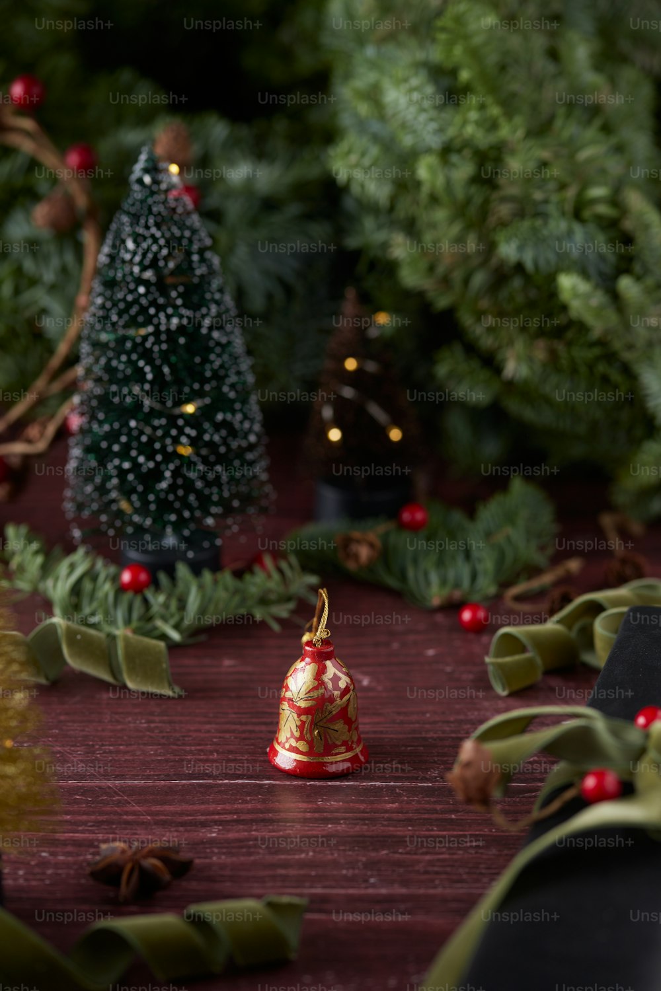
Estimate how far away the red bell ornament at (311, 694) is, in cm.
101.7
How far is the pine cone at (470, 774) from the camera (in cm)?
93.9
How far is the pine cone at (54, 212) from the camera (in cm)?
123.1
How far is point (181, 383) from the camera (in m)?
1.122
